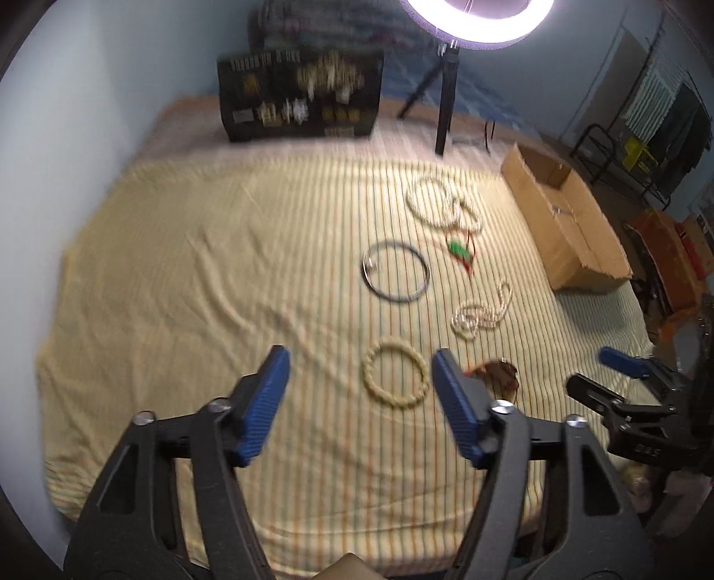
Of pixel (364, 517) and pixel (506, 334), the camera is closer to pixel (364, 517).
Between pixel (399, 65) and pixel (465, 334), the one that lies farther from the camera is pixel (399, 65).
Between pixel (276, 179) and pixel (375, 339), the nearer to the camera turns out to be pixel (375, 339).
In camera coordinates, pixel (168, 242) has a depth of 251mm.
